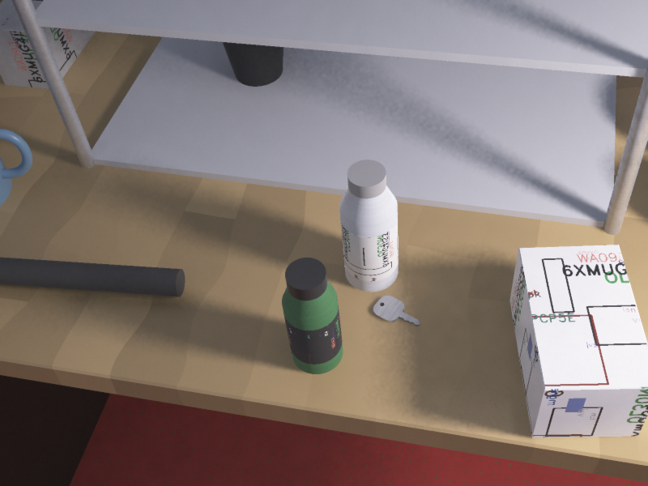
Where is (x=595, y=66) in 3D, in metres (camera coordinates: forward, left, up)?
(0.595, -0.203, 0.132)

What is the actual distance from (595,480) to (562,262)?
3.338 ft

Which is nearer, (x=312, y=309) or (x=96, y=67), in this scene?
(x=312, y=309)

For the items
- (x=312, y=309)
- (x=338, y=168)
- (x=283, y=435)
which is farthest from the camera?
(x=283, y=435)

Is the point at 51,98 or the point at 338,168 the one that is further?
the point at 51,98

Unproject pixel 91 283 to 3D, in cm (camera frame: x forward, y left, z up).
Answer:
(69.8, 20.4, -3.5)

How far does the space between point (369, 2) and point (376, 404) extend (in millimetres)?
333

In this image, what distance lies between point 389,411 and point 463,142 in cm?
30.5

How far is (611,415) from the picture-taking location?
0.56 m

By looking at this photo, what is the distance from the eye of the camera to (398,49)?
0.63 m

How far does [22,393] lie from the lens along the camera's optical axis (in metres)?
1.35

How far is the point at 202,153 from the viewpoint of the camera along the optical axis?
0.81 metres

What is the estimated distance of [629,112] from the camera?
2.677ft

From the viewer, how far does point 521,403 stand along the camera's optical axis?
610 millimetres

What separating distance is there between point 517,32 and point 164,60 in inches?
17.78

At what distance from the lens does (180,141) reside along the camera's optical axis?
32.63 inches

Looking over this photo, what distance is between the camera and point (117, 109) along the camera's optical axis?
0.87m

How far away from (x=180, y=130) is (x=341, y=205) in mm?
275

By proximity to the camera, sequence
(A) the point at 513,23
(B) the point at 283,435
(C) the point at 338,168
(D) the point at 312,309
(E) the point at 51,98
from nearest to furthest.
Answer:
1. (D) the point at 312,309
2. (A) the point at 513,23
3. (C) the point at 338,168
4. (E) the point at 51,98
5. (B) the point at 283,435

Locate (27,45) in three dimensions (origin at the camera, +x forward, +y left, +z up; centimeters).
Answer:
(87.3, 32.5, 21.6)

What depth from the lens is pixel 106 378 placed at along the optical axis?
0.66m

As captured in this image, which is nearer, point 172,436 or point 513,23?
point 513,23

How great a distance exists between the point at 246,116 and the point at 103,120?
16.2cm
